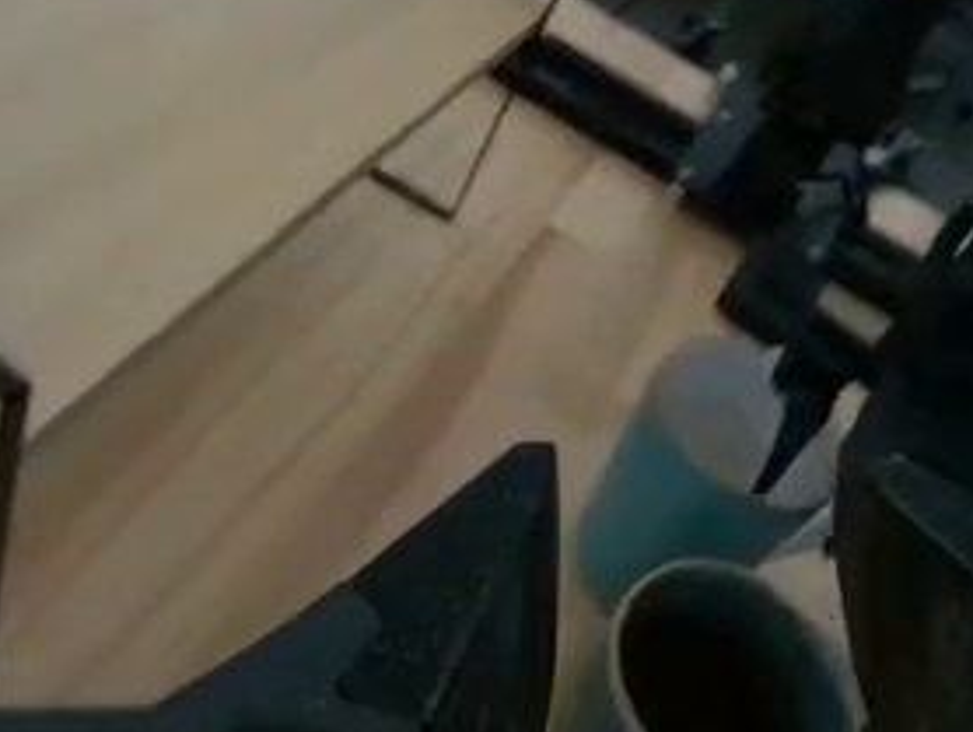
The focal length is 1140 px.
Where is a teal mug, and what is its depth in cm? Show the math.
Location: (680, 509)
Edge pixels: (628, 424), (758, 561)
Apparent span = sqrt((758 - 628)**2 + (561 - 424)**2) = 189 px
Actual span ~ 8.2 cm
Depth = focal length * actual span / apparent span = 1140 * 8.2 / 189 = 49.5 cm
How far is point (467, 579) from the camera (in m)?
0.076
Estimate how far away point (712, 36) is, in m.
2.881
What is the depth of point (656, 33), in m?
2.844
